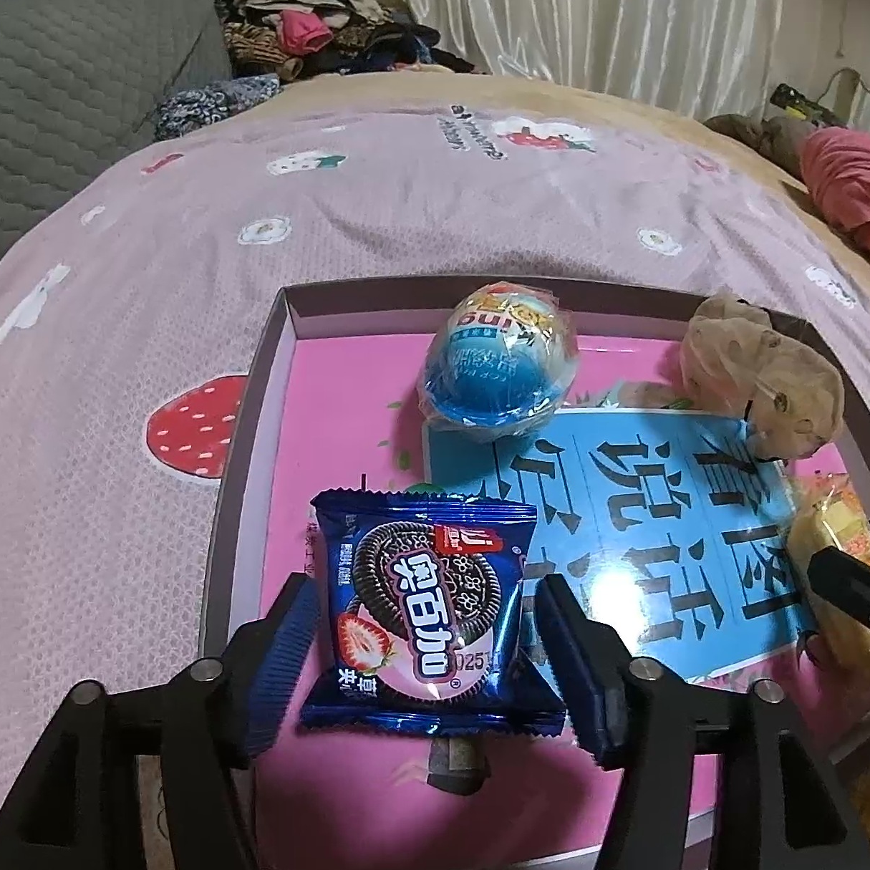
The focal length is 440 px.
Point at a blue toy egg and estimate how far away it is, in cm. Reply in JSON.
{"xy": [499, 364], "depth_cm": 13.4}
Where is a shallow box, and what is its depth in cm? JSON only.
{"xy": [266, 378], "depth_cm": 16.0}
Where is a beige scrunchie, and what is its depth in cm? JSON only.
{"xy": [764, 374], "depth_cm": 13.4}
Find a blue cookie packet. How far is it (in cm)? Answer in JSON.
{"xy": [431, 607], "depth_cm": 11.0}
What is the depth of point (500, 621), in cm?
10.8
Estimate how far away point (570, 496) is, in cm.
15.6
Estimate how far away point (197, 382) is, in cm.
18.3
